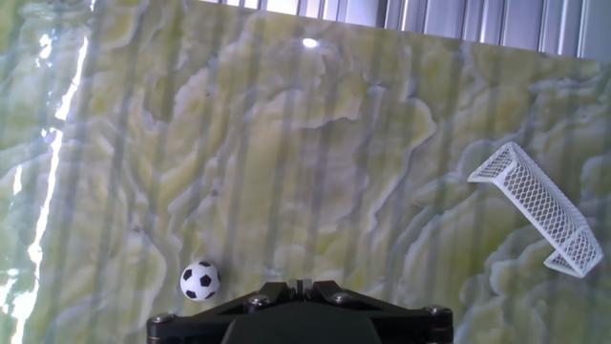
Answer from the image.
Q1. Distance of pixel x=202, y=197 from the lens?
Options: 156.3 cm | 300.7 cm | 42.2 cm | 81.2 cm
A1. 42.2 cm

Q2. depth of pixel x=564, y=95
Options: 42.8 cm | 25.0 cm
A2. 42.8 cm

Q3. How much distance lies between pixel x=95, y=79 and pixel x=474, y=66, point to point?
Options: 22.2 cm | 63.0 cm | 37.4 cm
A3. 37.4 cm

Q4. Please report the distance between the lens and pixel x=95, y=79.
Options: 42.6 cm | 23.9 cm | 13.4 cm | 76.0 cm
A4. 42.6 cm

Q5. depth from camera for pixel x=444, y=182
Options: 42.3 cm | 86.0 cm
A5. 42.3 cm

